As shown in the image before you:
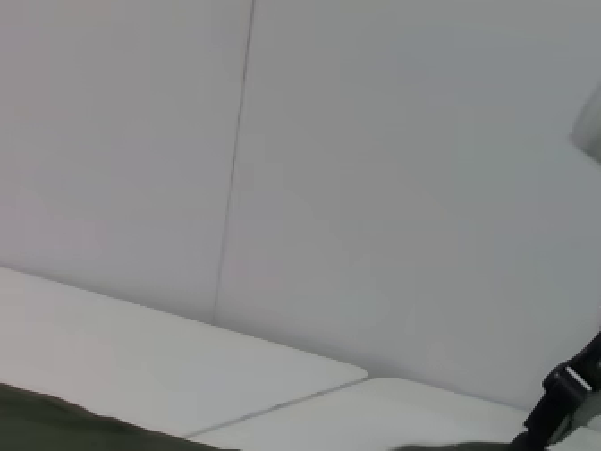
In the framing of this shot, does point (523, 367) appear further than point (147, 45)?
No

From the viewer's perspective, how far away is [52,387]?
782 mm

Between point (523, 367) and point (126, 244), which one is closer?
point (523, 367)

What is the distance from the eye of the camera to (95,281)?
3.702 ft

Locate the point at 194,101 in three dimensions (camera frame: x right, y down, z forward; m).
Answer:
(-0.101, -0.118, 1.057)

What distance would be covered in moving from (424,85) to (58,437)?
17.65 inches

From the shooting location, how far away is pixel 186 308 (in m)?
1.076

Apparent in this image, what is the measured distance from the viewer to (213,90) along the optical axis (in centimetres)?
104.5

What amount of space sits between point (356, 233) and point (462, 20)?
20.5cm

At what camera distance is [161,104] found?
107.5cm

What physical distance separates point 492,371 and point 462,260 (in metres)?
0.099

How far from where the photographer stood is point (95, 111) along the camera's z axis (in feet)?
3.652

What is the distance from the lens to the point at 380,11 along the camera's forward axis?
3.137ft

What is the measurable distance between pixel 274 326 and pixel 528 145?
0.297m

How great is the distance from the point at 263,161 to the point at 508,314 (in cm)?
27.2

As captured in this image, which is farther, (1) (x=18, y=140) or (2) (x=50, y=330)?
(1) (x=18, y=140)

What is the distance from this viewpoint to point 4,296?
1049 millimetres

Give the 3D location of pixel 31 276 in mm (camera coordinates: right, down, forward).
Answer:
(-281, 54, 1149)

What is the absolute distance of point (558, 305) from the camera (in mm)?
892

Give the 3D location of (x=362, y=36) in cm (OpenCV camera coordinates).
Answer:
(5.4, -16.4, 96.6)

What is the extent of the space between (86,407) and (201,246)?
337 millimetres
